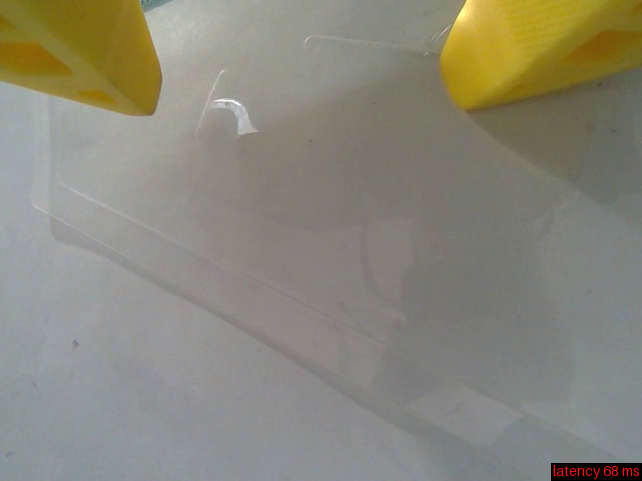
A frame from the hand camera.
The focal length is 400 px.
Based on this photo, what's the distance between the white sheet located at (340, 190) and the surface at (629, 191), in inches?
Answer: about 2.2in
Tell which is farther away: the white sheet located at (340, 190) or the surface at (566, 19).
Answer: the white sheet located at (340, 190)
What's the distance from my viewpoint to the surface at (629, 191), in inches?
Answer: about 2.8in
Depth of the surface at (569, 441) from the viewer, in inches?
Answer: about 2.6in
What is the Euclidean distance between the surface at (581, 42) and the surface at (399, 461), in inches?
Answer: about 3.1in
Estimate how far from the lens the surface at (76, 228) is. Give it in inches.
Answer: about 4.6in
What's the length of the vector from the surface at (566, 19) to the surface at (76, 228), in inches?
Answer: about 5.0in
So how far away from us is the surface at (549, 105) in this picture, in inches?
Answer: about 3.1in
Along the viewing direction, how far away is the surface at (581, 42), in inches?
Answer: about 2.4in
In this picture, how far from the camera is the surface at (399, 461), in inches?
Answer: about 2.9in
